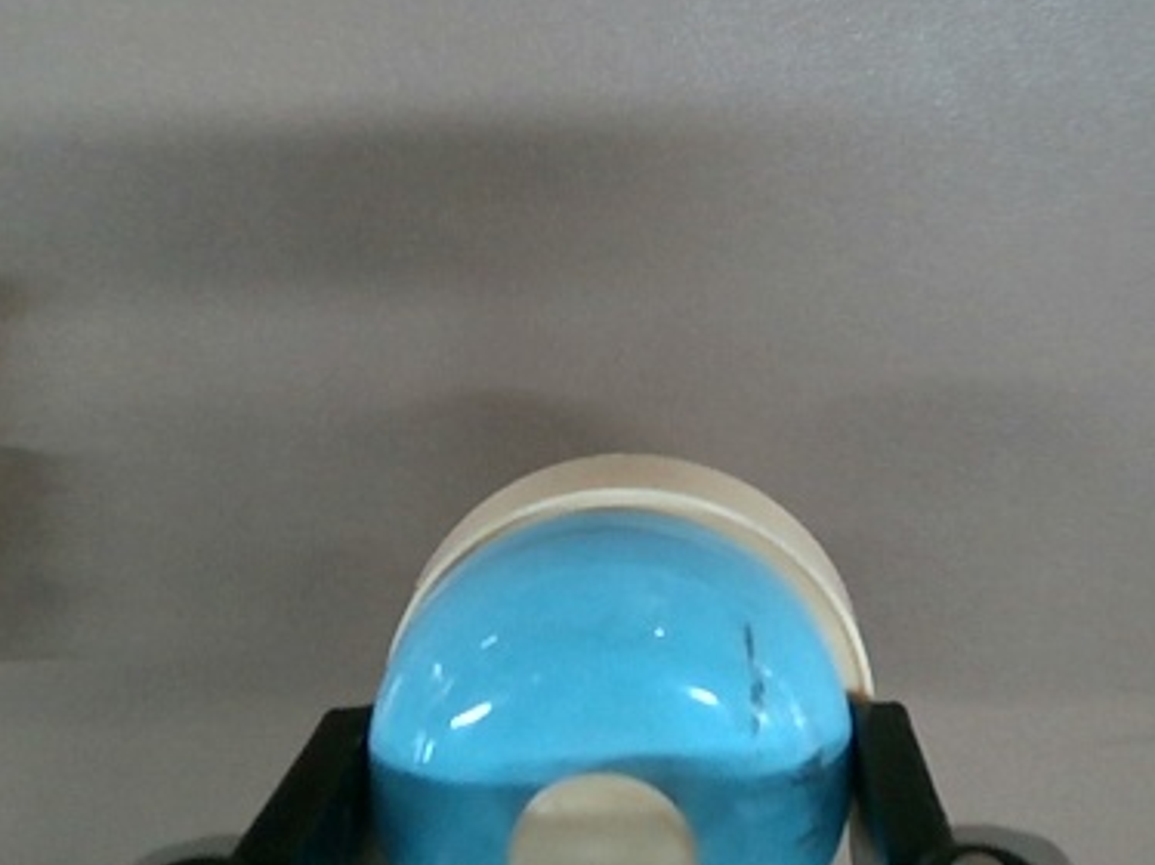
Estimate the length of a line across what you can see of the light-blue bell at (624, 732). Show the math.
Physical span ≈ 5.4 cm
Endpoints: (383, 684), (846, 777)
Apparent span = √((846 − 383)² + (777 − 684)²) = 472 px
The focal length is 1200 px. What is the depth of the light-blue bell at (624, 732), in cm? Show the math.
Depth = focal length × physical span ÷ apparent span = 1200 × 5.4 ÷ 472 = 13.7 cm
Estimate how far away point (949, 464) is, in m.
0.229
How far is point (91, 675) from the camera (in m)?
0.237
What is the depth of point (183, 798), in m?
0.242
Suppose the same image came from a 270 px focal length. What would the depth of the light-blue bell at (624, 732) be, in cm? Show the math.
Depth = focal length × physical span ÷ apparent span = 270 × 5.4 ÷ 472 = 3.1 cm
